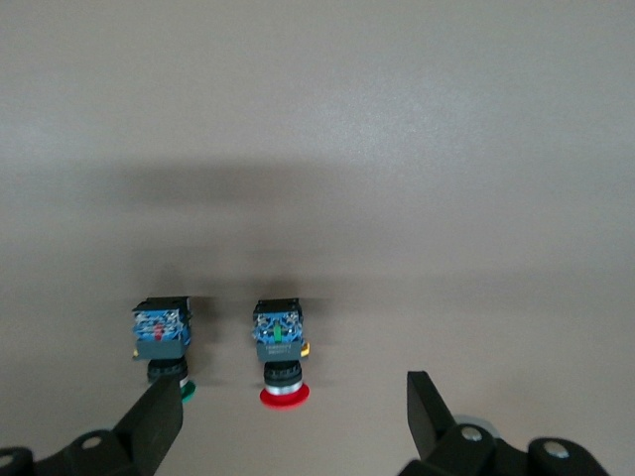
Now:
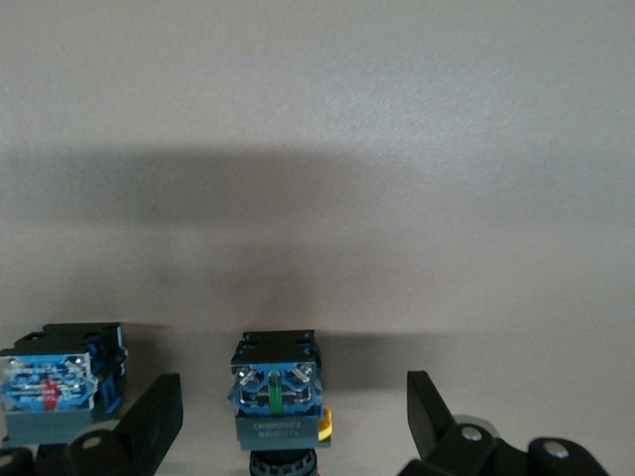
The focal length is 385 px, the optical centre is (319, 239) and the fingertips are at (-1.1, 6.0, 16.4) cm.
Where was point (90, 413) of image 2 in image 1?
[179, 342]
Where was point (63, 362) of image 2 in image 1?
[165, 314]
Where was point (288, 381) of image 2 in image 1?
[283, 323]
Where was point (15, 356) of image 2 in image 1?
[140, 311]
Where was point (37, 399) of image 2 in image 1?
[151, 334]
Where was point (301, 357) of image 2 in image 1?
[290, 310]
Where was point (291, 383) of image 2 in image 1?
[285, 324]
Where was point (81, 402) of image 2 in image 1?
[174, 336]
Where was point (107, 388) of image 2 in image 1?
[184, 332]
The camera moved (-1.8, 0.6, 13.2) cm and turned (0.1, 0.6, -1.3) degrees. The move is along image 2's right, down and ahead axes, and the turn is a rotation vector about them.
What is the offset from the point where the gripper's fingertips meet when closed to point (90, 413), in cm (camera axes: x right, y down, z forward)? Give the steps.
In image 1: (179, 342)
Lens distortion: small
Corrected for the turn = (179, 342) rotated by (-0.1, -0.6, 1.3) degrees = (172, 340)
Disparity in x = 172 - 90 = 82 px
Pixels from centre = 172 - 319 = -147 px
Depth = (focal length * move right - pixels from centre * move ahead) / disparity = (385 * (-1.8) - (-147) * 13.2) / 82 = (-693 - (-1940.4)) / 82 = 1247.4 / 82 = 15.2 cm
Right of the camera ~ -9.2 cm
Down from the camera ~ 6.9 cm
Offset = (right, down, depth) - fingertips = (-9.2, 6.9, 15.2) - (-1.1, 6.0, 16.4) = (-8.1, 0.9, -1.2) cm
Between the fingers? no
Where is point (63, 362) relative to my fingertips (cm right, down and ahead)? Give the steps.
In image 1: (165, 314)
Lens distortion: small
Corrected for the turn = (165, 314) rotated by (-0.1, -0.6, 1.3) degrees = (159, 311)
Disparity in x = 159 - 63 = 96 px
Pixels from centre = 159 - 319 = -160 px
Depth = (focal length * move right - pixels from centre * move ahead) / disparity = (385 * (-1.8) - (-160) * 13.2) / 96 = (-693 - (-2112)) / 96 = 1419 / 96 = 14.8 cm
Right of the camera ~ -10.0 cm
Down from the camera ~ 4.8 cm
Offset = (right, down, depth) - fingertips = (-10.0, 4.8, 14.8) - (-1.1, 6.0, 16.4) = (-8.9, -1.2, -1.6) cm
Between the fingers? no
